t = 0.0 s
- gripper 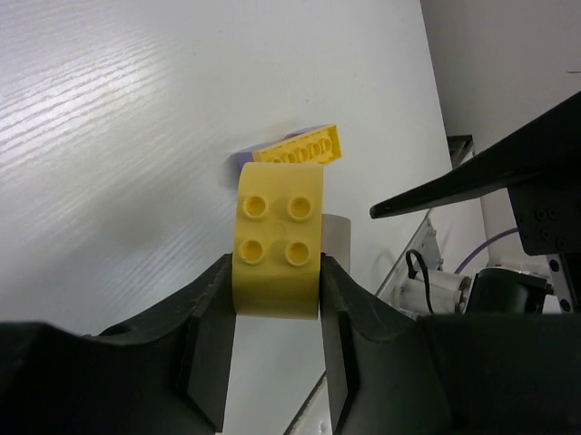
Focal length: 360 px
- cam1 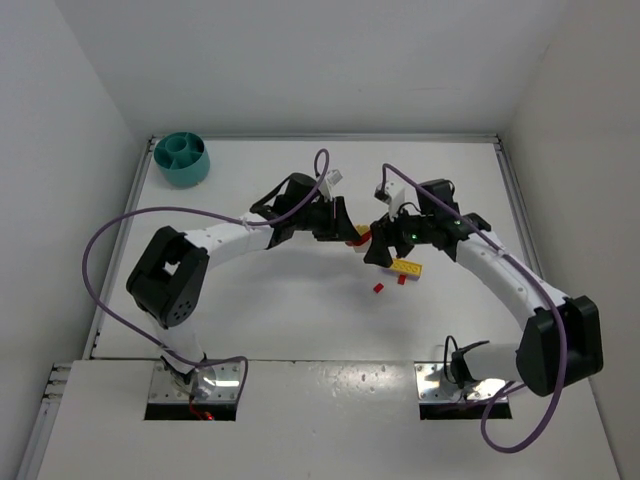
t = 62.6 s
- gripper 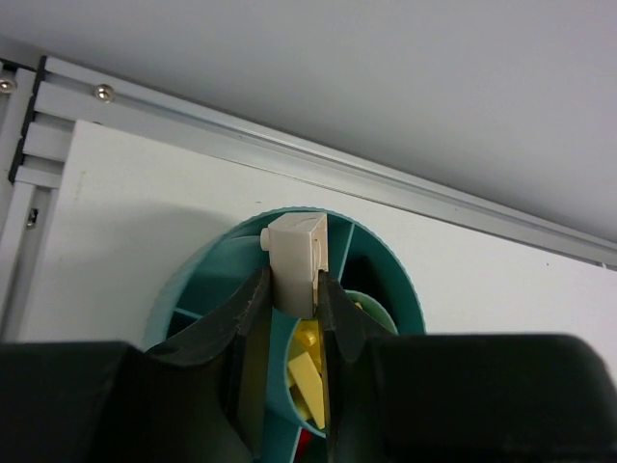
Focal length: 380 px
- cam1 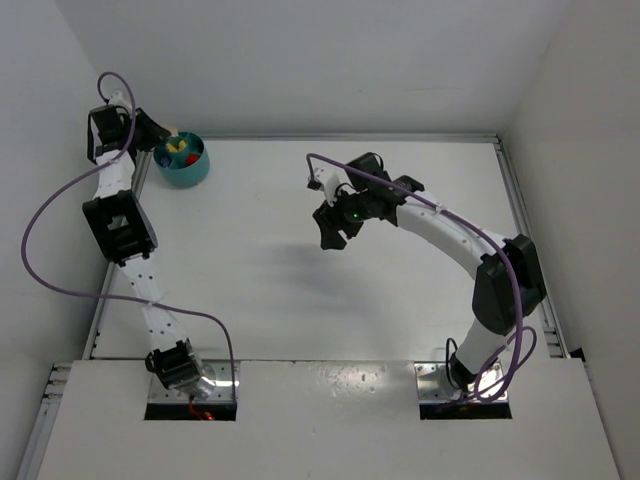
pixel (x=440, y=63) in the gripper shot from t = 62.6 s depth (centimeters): 25.6
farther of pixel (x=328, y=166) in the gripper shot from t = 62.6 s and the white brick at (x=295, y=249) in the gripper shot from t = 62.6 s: pixel (x=328, y=166) in the gripper shot from t = 62.6 s
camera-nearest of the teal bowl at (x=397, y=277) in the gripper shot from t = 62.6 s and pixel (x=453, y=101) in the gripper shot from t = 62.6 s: teal bowl at (x=397, y=277) in the gripper shot from t = 62.6 s
